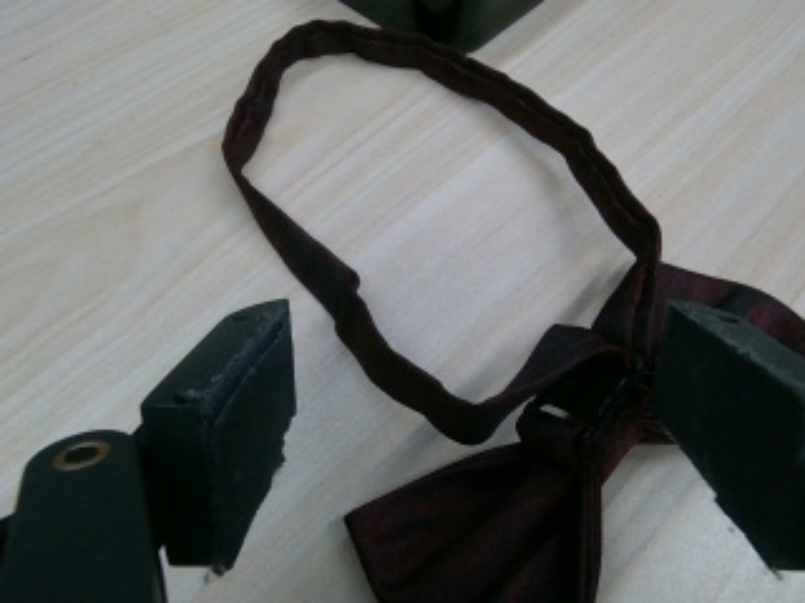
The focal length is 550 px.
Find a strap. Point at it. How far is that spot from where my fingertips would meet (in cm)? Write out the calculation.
Where the fingertips would meet: pixel (474, 338), depth ~ 11.4 cm
Strap: pixel (569, 345), depth ~ 11.4 cm
Ahead = object depth - fingertip depth = 11.4 - 11.4 = 0.0 cm
Right of the fingertips ~ 2.0 cm
Down from the fingertips ~ 0.2 cm
Straight-line distance = sqrt(ahead**2 + right**2 + down**2) = sqrt(0.0**2 + 2.0**2 + 0.2**2) = 2.0 cm
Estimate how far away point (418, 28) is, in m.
0.200
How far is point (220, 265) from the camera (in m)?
0.165
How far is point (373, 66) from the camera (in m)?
0.205
